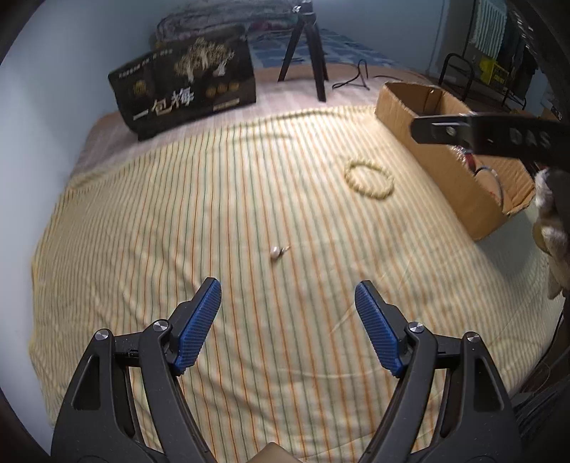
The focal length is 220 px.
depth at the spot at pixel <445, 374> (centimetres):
12
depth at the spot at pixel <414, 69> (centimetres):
141
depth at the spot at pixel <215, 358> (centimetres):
15
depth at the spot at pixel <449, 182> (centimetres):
21
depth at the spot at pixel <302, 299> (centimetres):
17
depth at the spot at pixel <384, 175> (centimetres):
24
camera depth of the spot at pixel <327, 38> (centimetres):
80
